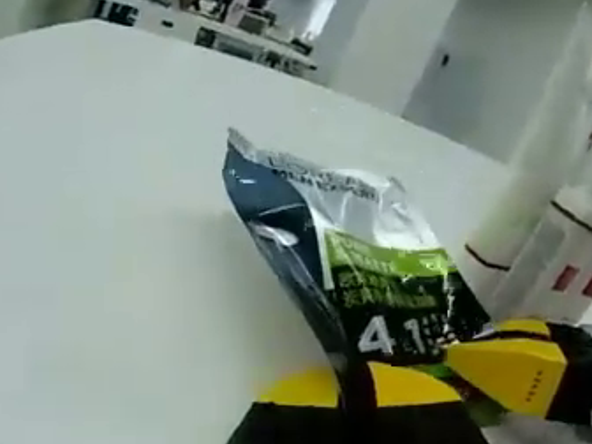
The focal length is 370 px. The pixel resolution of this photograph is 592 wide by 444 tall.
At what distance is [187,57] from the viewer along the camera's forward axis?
0.592 meters

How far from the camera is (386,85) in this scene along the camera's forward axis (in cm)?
263.9

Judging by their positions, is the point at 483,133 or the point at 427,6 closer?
the point at 427,6

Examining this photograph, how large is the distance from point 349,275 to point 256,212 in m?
0.041

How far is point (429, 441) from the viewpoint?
0.068 meters

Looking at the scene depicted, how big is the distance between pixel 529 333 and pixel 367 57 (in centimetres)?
271.2

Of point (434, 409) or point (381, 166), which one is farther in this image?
point (381, 166)

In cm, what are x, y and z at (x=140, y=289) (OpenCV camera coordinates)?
(-5.6, 2.5, 12.4)

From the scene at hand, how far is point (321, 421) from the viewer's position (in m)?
0.081

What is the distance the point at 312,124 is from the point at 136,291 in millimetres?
388

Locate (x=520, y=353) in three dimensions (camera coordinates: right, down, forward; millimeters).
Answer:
(80, 51, 113)

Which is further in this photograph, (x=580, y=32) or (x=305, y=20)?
(x=305, y=20)

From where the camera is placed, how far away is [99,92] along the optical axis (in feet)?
0.910

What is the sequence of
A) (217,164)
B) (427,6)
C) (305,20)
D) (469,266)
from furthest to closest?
(305,20)
(427,6)
(217,164)
(469,266)

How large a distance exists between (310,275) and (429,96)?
3727mm

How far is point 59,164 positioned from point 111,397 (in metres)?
0.132

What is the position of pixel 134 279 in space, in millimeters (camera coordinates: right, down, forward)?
(-59, 22, 127)

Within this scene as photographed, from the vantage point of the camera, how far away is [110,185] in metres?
0.171

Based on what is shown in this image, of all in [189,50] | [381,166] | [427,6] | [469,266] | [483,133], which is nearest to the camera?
[469,266]

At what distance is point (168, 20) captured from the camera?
1.948m

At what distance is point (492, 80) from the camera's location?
8.842 feet

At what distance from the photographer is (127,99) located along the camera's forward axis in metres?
0.289

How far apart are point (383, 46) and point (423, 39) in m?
0.346
